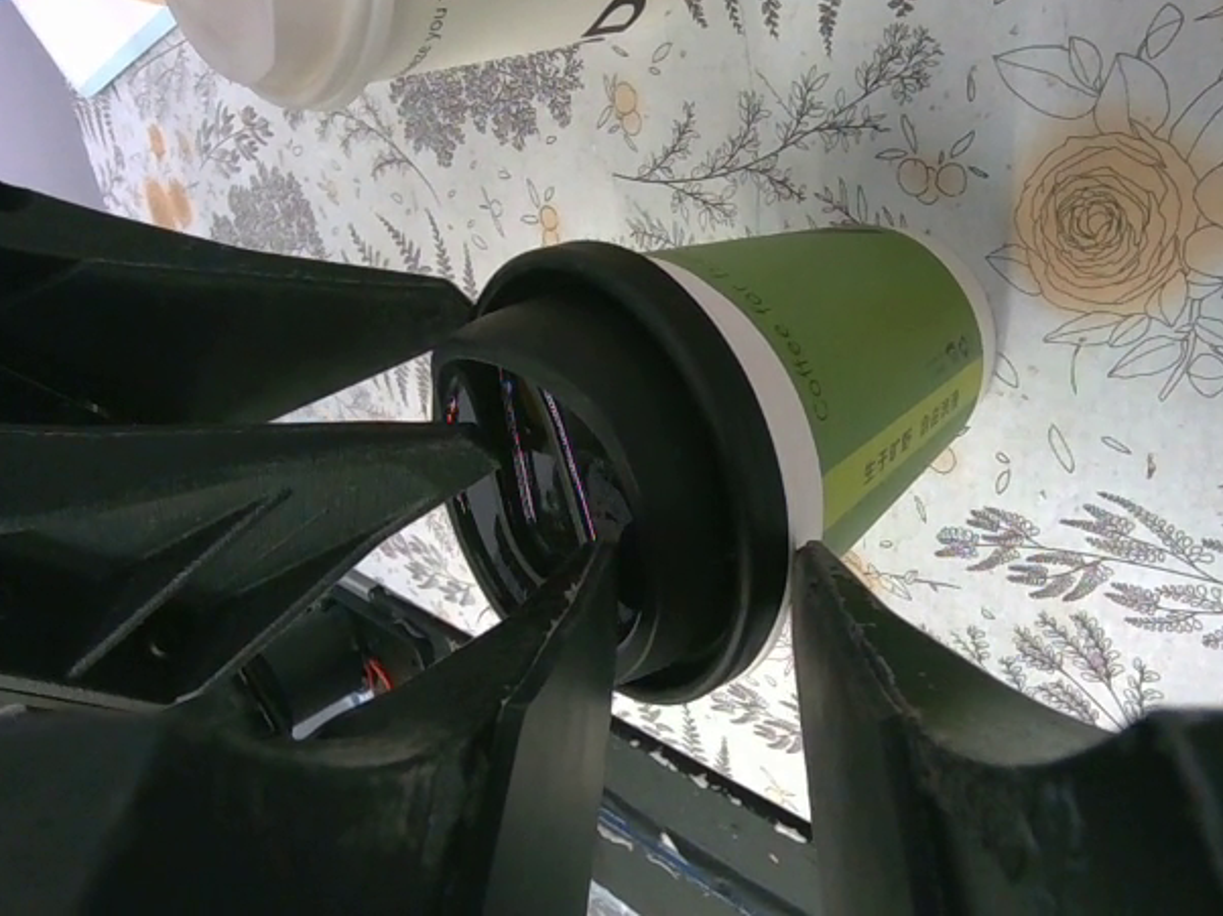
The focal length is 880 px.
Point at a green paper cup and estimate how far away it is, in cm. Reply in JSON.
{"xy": [718, 393], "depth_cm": 13.6}
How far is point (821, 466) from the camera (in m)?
0.149
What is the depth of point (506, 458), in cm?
16.8
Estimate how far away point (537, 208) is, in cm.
32.8
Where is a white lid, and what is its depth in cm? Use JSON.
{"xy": [281, 3], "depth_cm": 16.5}
